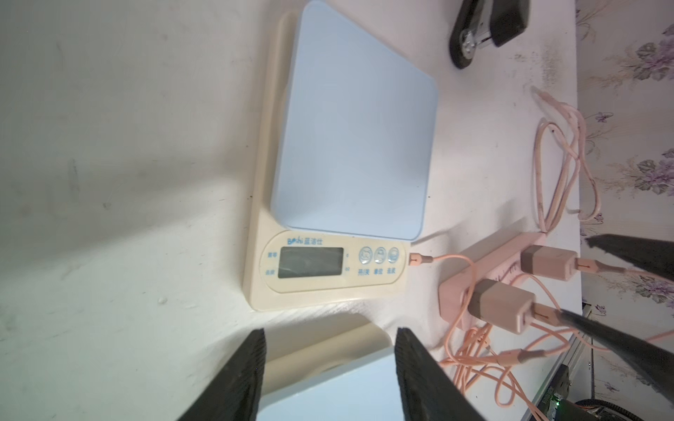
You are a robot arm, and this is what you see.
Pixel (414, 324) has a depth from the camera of 9.5 inches.
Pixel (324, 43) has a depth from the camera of 5.7 inches.
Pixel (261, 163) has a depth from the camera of 5.6 inches.
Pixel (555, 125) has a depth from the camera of 15.6 inches.
